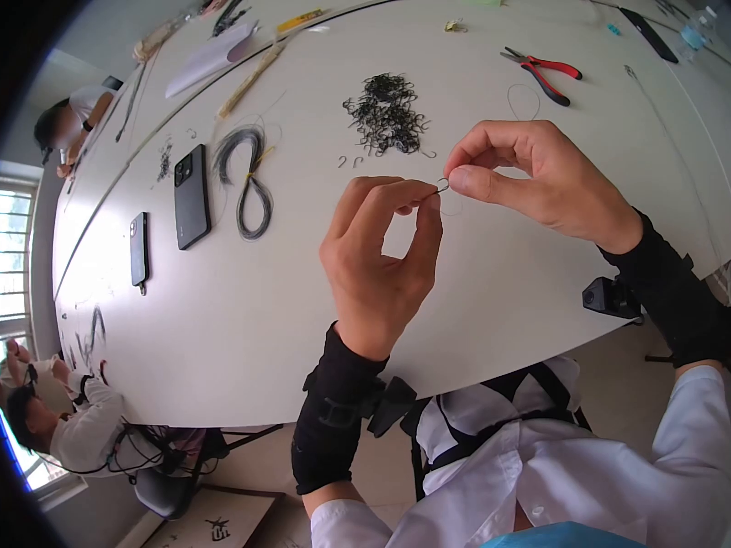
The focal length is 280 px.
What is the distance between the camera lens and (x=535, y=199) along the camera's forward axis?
14.2 centimetres

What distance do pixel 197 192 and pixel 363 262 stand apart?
1.144 ft

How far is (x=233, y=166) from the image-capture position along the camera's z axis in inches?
13.95

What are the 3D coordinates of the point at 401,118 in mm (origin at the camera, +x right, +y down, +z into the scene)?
(36, -187, 296)

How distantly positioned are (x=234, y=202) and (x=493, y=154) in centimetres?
32.7

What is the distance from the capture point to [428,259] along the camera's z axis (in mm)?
188

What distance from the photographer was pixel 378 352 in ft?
0.69

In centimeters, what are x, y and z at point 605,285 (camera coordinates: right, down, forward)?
(21.2, 0.8, 18.2)

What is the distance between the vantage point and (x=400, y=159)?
0.30m

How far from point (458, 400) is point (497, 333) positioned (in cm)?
20.0

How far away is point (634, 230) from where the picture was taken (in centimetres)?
11.8

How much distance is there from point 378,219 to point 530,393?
404mm

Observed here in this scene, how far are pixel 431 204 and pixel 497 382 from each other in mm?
352

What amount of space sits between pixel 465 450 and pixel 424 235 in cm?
35.9

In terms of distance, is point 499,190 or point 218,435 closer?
point 499,190

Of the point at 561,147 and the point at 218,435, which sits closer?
the point at 561,147

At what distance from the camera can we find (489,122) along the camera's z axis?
0.521 ft

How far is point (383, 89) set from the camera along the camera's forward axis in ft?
0.99

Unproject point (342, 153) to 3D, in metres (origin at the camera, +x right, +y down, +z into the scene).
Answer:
(-0.031, -0.144, 0.315)

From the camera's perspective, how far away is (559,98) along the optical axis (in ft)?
0.79
